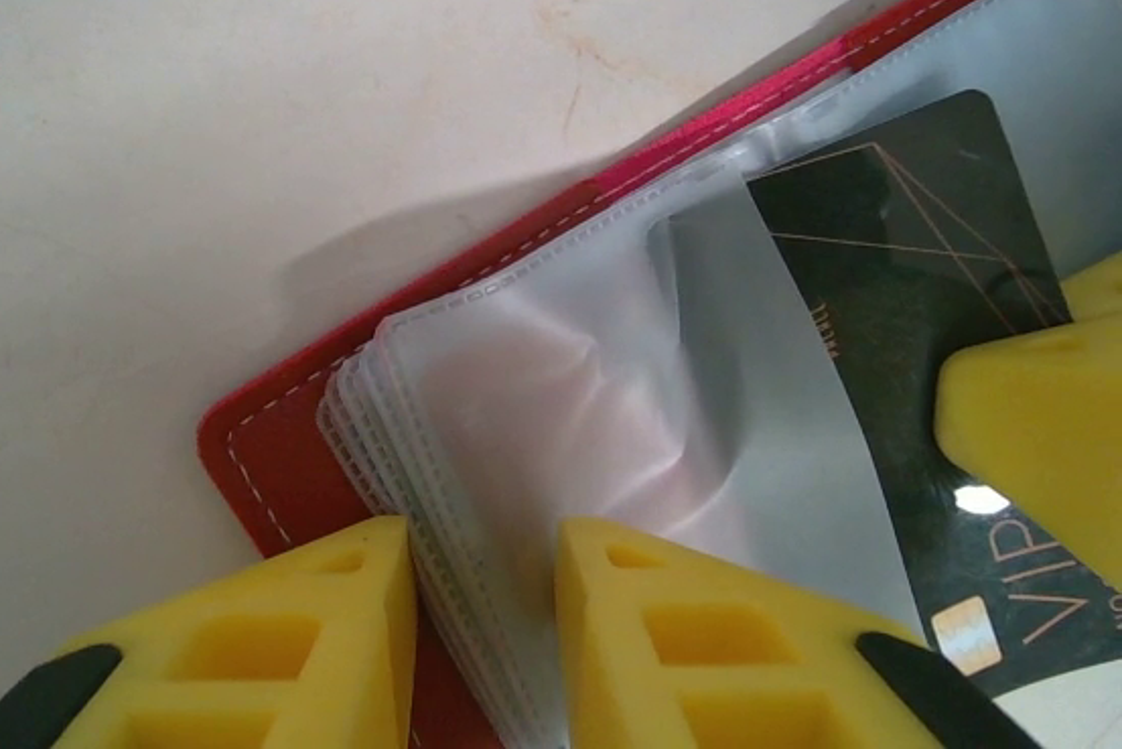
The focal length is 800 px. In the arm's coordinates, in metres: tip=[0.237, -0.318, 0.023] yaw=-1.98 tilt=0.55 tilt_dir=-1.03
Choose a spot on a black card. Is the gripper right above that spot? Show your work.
Black card: at (903, 226)
Spot straight below the gripper: (487, 557)
Offset right in the picture ~ 0.056 m
Offset up in the picture ~ 0.039 m
Picture right, in the arm's axes = (cos(yaw), sin(yaw)) = (cos(-1.98), sin(-1.98)) = (-0.398, -0.917)
Picture up, in the arm's axes = (-sin(yaw), cos(yaw)) = (0.917, -0.398)
Move = offset right * picture right + offset up * picture up = 0.056 * (-0.398, -0.917) + 0.039 * (0.917, -0.398) = (0.013, -0.067) m
Goal = tip + move = (0.237, -0.318) + (0.013, -0.067) = (0.250, -0.385) m
Distance to move = sqrt(0.013**2 + (-0.067)**2) = 0.068 m
Lined up (within 0.02 m)? 0.068 >= 0.02, so no
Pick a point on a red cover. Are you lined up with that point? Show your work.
Red cover: at (262, 449)
Spot straight below the gripper: (487, 557)
Offset right in the picture ~ -0.026 m
Offset up in the picture ~ 0.014 m
Picture right, in the arm's axes = (cos(yaw), sin(yaw)) = (cos(-1.98), sin(-1.98)) = (-0.398, -0.917)
Picture up, in the arm's axes = (-sin(yaw), cos(yaw)) = (0.917, -0.398)
Move = offset right * picture right + offset up * picture up = -0.026 * (-0.398, -0.917) + 0.014 * (0.917, -0.398) = (0.023, 0.018) m
Goal = tip + move = (0.237, -0.318) + (0.023, 0.018) = (0.260, -0.300) m
Distance to move = sqrt(0.023**2 + 0.018**2) = 0.029 m
Lined up (within 0.02 m)? 0.029 >= 0.02, so no
